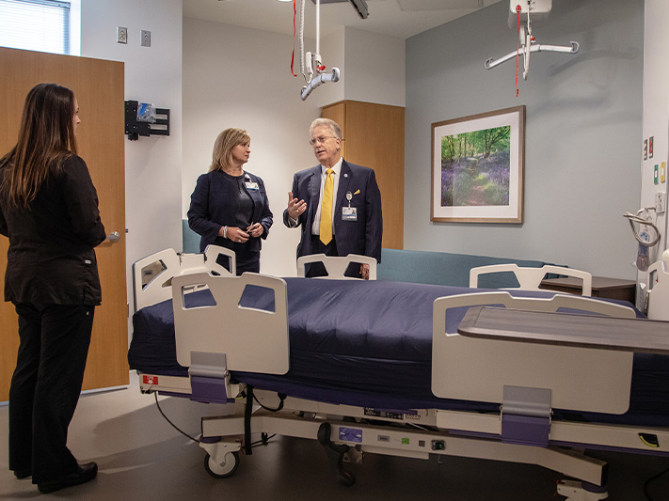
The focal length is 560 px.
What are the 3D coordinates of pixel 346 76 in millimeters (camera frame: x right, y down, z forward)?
(123, -1720, 5596)

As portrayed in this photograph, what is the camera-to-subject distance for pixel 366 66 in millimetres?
5719

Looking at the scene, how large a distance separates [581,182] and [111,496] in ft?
12.2

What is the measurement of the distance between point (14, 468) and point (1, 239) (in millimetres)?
1557

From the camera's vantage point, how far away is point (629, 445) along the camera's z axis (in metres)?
1.78

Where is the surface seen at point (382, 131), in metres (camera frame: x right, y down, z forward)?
(0.50, -1.24, 5.84)

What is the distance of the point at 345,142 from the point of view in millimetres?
5632

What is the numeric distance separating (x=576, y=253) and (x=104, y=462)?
11.5ft

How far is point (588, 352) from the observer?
1734 millimetres

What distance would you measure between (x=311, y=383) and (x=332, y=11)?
4041 mm

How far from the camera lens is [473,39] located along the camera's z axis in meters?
5.15

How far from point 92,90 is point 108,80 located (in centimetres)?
12

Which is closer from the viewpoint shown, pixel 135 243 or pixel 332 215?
pixel 332 215

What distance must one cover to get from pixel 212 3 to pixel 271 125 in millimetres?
1272

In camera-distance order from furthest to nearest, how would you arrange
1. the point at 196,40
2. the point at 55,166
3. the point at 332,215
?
1. the point at 196,40
2. the point at 332,215
3. the point at 55,166

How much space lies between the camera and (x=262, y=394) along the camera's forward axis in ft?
7.73

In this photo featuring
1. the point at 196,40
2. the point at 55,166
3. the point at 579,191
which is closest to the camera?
the point at 55,166

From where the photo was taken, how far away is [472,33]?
16.9 feet

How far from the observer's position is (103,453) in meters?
2.77

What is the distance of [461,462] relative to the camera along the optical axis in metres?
2.62

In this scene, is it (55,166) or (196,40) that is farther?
(196,40)

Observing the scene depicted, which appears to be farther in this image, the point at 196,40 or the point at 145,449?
the point at 196,40

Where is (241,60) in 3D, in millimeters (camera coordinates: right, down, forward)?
(-922, -1885, 5646)
